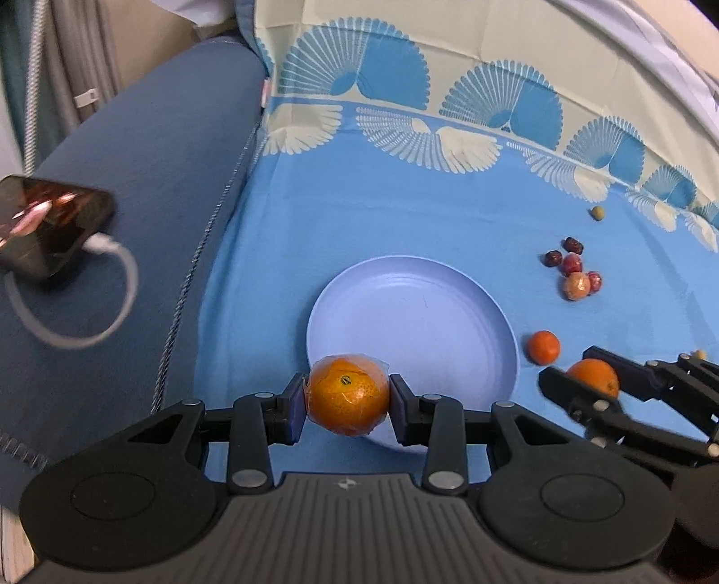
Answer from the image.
The surface at (244,422) from the surface at (550,105), distance? Use a full sentence.
The straight-line distance between the surface at (244,422) and the surface at (550,105) is 73.1 centimeters.
depth from camera for the blue cloth seen at (382,216)
Use a full sentence.
The distance between the lens and the blue cloth seen at (382,216) is 41.7 centimeters.
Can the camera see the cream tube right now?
no
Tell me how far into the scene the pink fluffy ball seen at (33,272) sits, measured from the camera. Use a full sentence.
I don't see a pink fluffy ball.
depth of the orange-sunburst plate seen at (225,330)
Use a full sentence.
I don't see any orange-sunburst plate in this image.
camera to the surface at (436,430) distance pls
Use a full sentence.
The depth of the surface at (436,430) is 8.0 centimeters.
